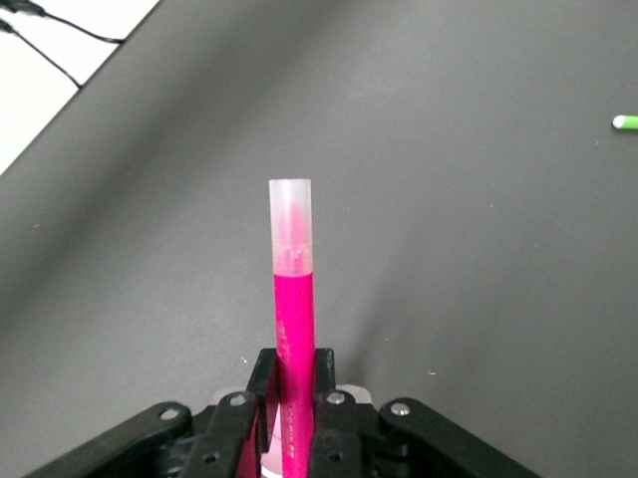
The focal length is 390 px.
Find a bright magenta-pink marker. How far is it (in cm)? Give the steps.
Position in the image: (291, 211)
Endpoints: (276, 329), (313, 328)
Size in the image = sqrt((313 - 276)^2 + (329 - 328)^2) = 37 px
True size: about 1.4 cm
Distance = focal length * true size / size in the image = 390 * 1.4 / 37 = 14.8 cm
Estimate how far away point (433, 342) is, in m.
0.44
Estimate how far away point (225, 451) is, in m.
0.09
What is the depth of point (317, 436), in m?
0.10
